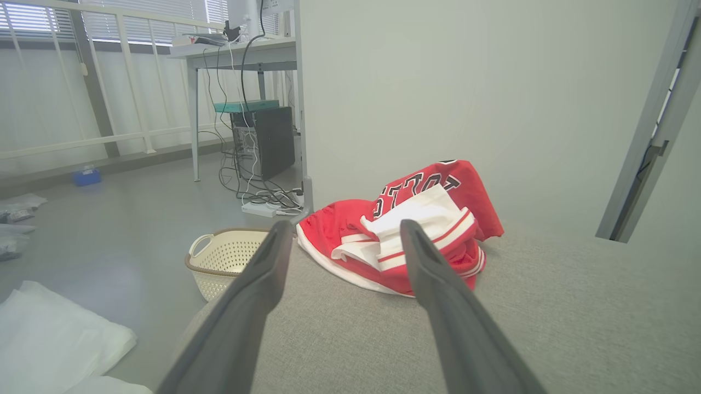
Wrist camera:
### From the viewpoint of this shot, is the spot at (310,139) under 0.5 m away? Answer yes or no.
No

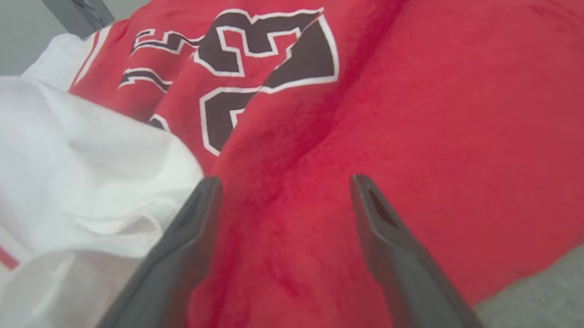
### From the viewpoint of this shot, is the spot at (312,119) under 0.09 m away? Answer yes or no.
No

